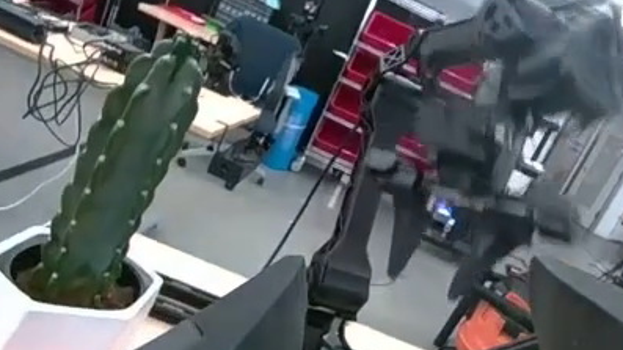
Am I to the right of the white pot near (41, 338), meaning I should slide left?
Yes.
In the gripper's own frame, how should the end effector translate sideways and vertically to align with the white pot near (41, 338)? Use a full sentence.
The sideways and vertical offset from the gripper's axis to the white pot near (41, 338) is 27.3 cm left and 18.7 cm down.
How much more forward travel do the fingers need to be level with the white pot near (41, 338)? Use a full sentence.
Along where the gripper points, the separation between its tips and the white pot near (41, 338) is 23.5 cm.
